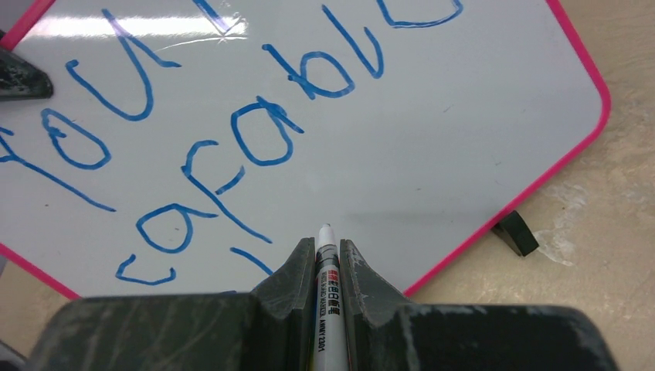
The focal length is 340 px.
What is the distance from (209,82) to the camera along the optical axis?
7.07 inches

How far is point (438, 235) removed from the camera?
0.223 metres

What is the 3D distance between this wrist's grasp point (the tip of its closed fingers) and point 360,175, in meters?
0.068

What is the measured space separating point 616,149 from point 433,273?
159mm

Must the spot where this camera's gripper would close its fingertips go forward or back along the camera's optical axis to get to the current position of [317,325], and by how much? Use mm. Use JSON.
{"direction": "back", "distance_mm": 59}

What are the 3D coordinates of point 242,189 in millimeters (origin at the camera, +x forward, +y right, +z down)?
(197, -54, 0)

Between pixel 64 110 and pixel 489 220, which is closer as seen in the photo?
pixel 64 110

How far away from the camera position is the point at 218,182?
0.636ft

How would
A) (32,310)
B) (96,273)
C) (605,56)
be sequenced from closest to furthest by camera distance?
(96,273), (605,56), (32,310)

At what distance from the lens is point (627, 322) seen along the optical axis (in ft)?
0.679

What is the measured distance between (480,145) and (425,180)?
0.132ft

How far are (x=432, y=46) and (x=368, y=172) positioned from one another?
0.080m

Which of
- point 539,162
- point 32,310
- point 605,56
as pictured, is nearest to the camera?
point 539,162

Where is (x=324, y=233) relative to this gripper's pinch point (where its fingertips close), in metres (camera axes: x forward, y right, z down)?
(0.003, -0.002, -0.007)

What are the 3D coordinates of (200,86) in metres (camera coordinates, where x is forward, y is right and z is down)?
(0.179, -0.072, -0.056)

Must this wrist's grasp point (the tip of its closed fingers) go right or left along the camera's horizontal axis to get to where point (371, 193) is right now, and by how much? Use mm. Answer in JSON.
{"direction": "right", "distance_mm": 25}

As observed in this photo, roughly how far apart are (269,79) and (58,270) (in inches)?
6.62

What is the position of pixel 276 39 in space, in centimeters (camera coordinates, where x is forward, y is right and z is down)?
(17.7, -3.1, -8.0)

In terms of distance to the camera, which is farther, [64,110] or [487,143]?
[487,143]

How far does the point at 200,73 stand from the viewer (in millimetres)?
178

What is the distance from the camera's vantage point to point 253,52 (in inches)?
7.00

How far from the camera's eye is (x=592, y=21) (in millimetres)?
271

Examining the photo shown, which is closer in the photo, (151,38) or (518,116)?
(151,38)

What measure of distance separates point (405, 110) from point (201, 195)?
12.9 cm

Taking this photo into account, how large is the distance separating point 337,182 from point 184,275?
111 millimetres

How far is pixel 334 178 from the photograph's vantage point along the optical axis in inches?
7.97

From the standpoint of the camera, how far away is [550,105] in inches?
8.24
